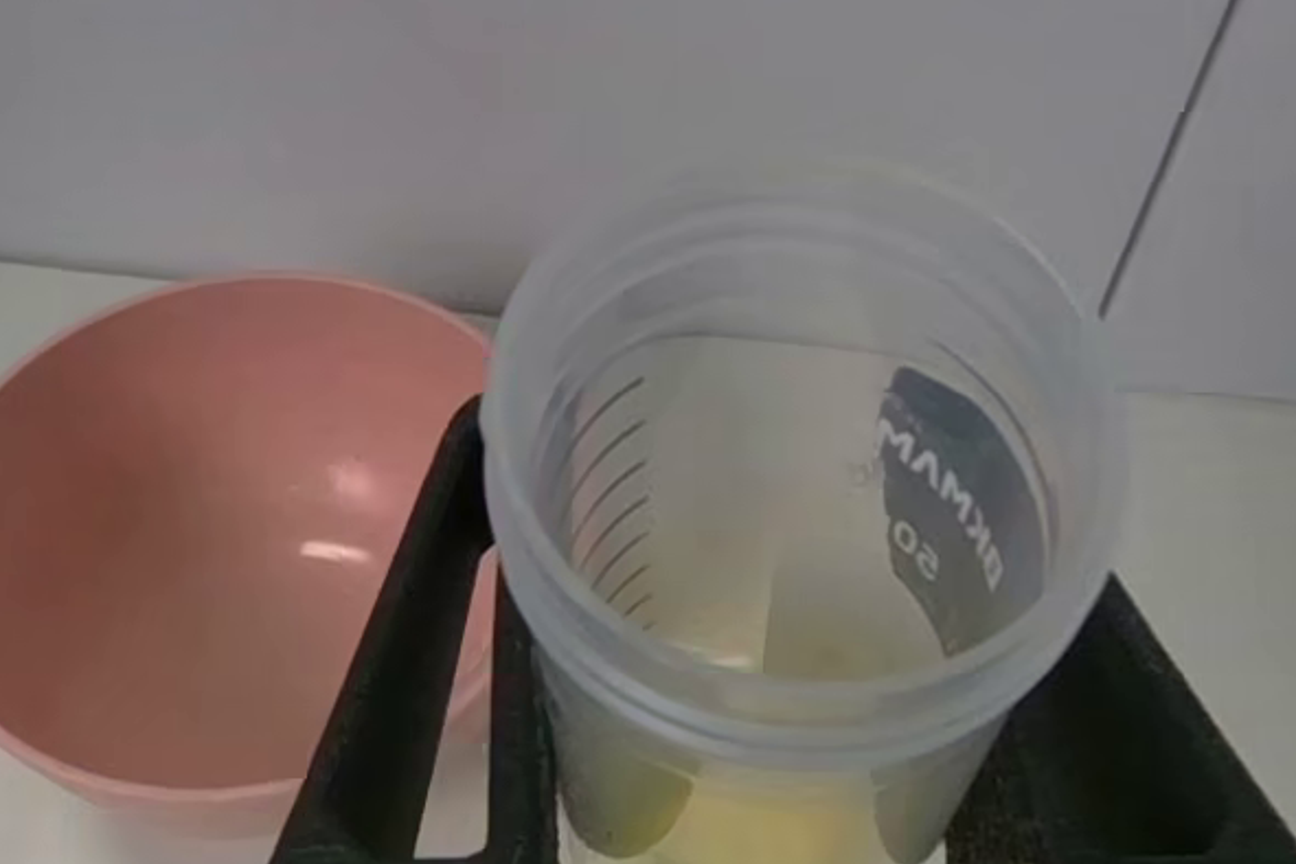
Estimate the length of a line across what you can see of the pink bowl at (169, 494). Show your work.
True span ≈ 13.7 cm
Edges: (47, 774), (278, 276)
Apparent span = sqrt((278 - 47)^2 + (774 - 276)^2) = 549 px
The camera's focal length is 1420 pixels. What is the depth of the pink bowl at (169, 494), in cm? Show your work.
Distance = focal length * true span / apparent span = 1420 * 13.7 / 549 = 35.4 cm
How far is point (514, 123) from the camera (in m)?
0.41
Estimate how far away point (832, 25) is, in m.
0.37
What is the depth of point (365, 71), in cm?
39.7
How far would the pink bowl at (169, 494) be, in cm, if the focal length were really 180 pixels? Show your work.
Distance = focal length * true span / apparent span = 180 * 13.7 / 549 = 4.5 cm
